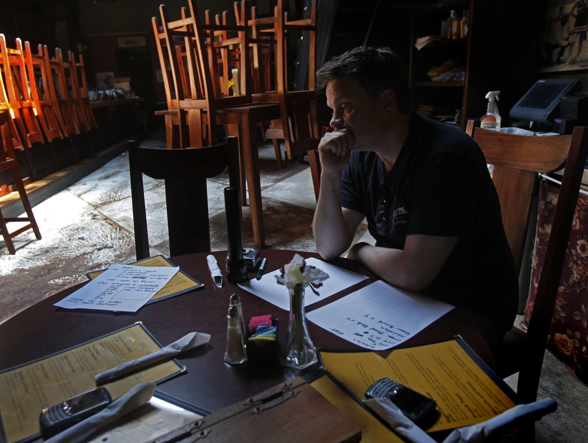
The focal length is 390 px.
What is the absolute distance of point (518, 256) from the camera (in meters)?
1.28

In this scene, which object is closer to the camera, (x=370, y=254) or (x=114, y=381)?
(x=114, y=381)

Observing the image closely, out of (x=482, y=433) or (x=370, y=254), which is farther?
(x=370, y=254)

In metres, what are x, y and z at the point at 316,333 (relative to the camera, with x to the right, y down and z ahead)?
(0.04, 0.22, 0.76)

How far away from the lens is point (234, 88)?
3805 mm

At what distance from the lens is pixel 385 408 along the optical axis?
0.52 metres

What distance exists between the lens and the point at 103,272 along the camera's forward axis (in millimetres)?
1078

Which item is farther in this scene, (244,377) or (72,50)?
(72,50)

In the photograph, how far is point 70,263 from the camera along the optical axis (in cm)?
275

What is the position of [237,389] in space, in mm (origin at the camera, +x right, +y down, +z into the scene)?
(-89, 267, 617)

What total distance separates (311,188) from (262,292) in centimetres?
326

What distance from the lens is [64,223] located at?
139 inches

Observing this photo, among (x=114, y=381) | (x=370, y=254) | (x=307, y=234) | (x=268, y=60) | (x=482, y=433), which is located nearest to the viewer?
(x=482, y=433)

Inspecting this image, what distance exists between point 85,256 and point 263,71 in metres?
2.55

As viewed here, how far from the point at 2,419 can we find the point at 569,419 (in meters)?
1.62

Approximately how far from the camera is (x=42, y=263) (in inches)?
110

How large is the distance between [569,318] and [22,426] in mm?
1765

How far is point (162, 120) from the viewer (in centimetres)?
1063

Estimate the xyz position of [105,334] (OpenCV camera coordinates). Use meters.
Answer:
(-0.38, 0.23, 0.79)

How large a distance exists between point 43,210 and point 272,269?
3.81 m

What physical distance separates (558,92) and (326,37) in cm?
256

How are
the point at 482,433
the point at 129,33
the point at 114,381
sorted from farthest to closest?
the point at 129,33, the point at 114,381, the point at 482,433

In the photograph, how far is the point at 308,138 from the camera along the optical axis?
3.17 metres
